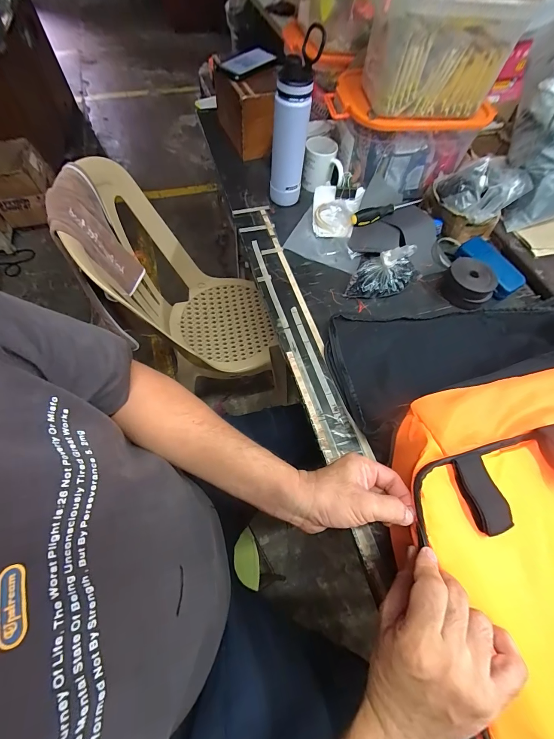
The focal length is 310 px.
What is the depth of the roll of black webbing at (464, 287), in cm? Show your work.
Opposite edges: (444, 272), (492, 296)
Physical size ≈ 11.3 cm
Apparent size = √((492 - 444)² + (296 - 272)²) = 54 px
Distance = focal length · physical size / apparent size = 310 · 11.3 / 54 = 64.9 cm
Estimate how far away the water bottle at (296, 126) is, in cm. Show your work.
Opposite edges: (313, 22), (282, 207)
Physical size ≈ 40.3 cm
Apparent size = √((313 - 282)² + (207 - 22)²) = 188 px
Distance = focal length · physical size / apparent size = 310 · 40.3 / 188 = 66.5 cm
